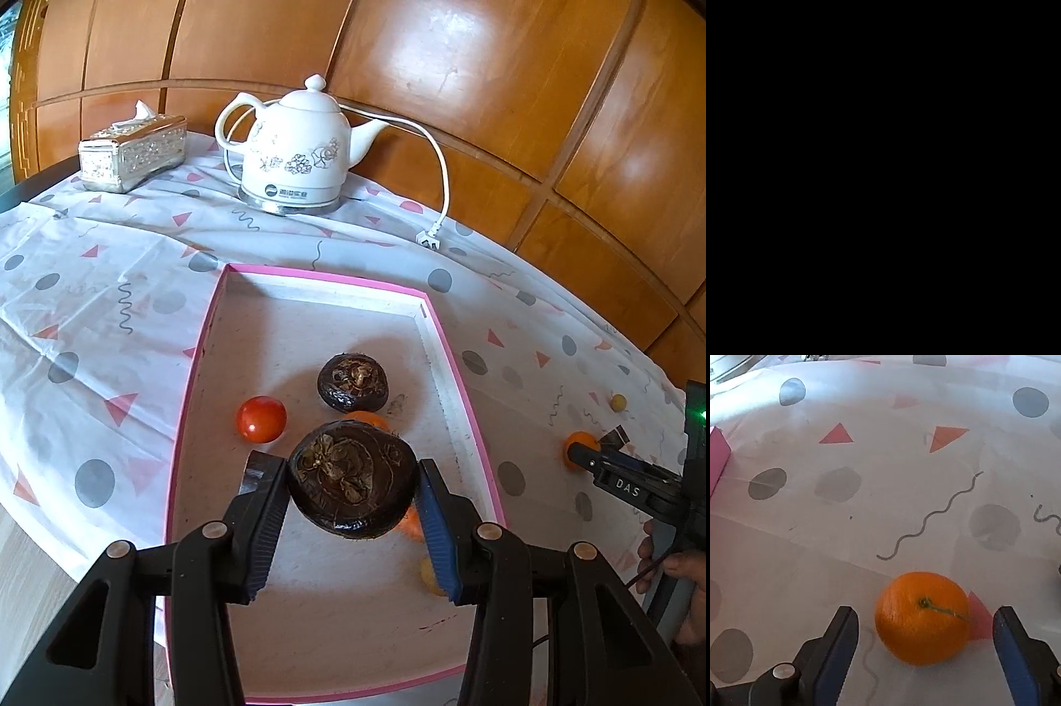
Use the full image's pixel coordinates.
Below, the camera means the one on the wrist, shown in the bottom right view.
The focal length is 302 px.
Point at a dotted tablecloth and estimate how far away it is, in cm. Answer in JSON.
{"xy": [881, 444], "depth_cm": 21.1}
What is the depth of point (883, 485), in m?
0.189
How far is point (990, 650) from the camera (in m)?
0.130
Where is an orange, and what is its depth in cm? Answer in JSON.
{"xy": [922, 617], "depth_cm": 10.9}
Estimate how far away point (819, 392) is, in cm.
24.7
